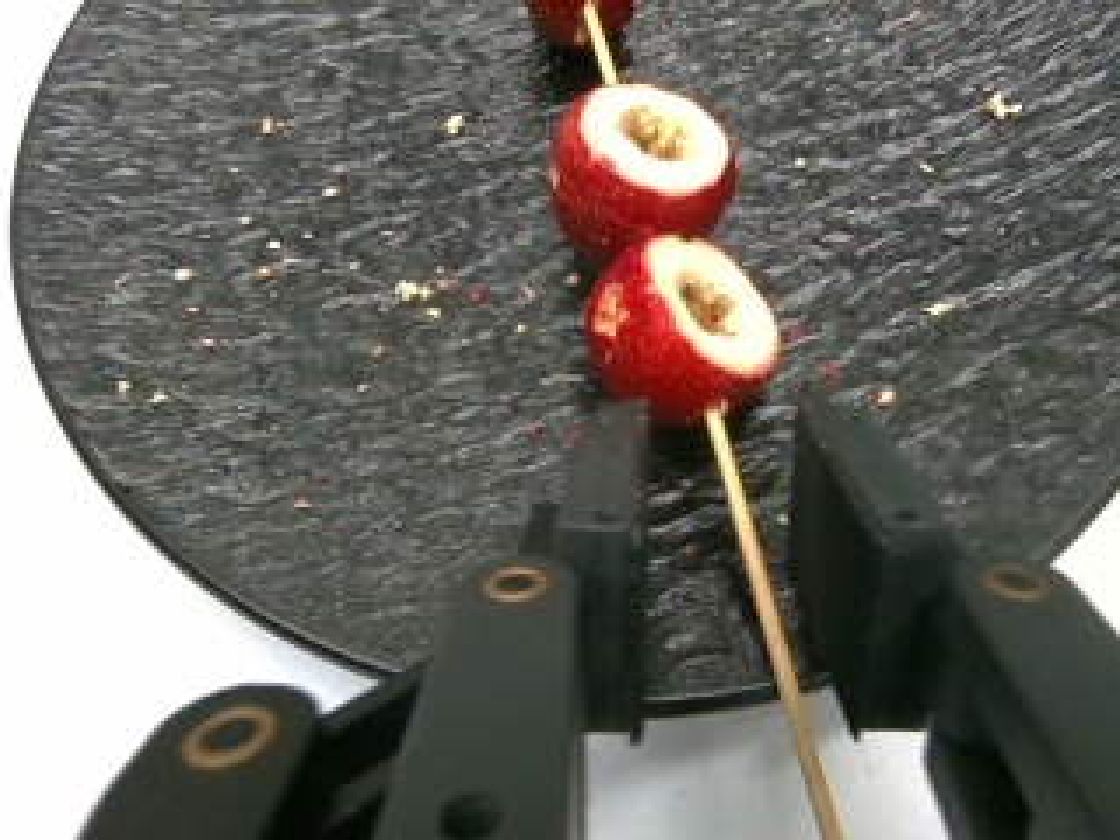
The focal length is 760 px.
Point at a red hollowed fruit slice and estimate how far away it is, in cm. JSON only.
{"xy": [684, 327], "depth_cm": 9.4}
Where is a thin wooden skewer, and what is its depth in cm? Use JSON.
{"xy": [782, 656], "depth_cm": 9.6}
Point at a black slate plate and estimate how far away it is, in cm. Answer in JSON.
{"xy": [316, 428], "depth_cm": 12.0}
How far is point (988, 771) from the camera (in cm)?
6.6
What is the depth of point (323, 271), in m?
0.13
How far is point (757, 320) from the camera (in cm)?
10.0
